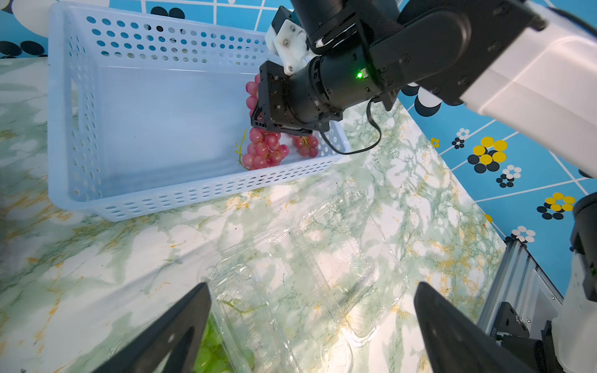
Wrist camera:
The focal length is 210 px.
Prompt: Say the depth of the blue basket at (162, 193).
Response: 223 mm.

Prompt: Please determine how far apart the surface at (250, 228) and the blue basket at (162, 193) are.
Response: 126 mm.

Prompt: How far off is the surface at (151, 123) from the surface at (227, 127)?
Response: 107 mm.

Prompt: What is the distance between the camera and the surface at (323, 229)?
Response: 359 mm.

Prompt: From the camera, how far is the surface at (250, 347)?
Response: 254 mm.

